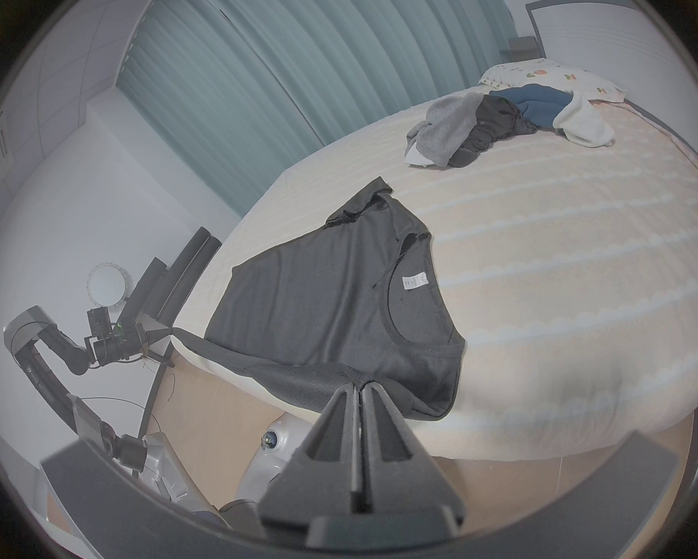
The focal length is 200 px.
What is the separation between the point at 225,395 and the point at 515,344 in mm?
1348

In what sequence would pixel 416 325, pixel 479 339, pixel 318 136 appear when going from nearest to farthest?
pixel 479 339
pixel 416 325
pixel 318 136

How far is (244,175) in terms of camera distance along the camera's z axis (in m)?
1.96

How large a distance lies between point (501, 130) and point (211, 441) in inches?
68.78

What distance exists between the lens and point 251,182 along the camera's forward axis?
202.1 cm

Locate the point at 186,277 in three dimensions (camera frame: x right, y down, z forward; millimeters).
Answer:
(-1817, -27, 1849)

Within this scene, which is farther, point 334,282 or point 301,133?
point 301,133

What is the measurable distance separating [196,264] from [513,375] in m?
2.65

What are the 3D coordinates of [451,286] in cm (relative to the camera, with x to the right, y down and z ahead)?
(12.1, 0.8, 21.8)

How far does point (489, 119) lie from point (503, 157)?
0.10m

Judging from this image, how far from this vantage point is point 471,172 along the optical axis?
1.027 feet

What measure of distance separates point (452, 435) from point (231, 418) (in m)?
1.16

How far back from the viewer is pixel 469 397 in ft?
0.47

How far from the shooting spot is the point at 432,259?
0.837ft

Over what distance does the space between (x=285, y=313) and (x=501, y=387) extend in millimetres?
328

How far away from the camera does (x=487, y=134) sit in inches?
12.64

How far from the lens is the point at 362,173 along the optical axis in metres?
0.56

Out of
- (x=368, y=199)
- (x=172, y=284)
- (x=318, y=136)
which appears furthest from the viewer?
(x=172, y=284)

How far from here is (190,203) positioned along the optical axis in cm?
193.3

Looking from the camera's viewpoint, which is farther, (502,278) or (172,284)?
(172,284)

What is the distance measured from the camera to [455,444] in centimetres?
13.0

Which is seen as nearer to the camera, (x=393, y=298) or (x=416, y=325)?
(x=416, y=325)

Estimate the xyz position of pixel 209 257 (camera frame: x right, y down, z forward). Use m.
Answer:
(-1.665, -0.268, 2.076)
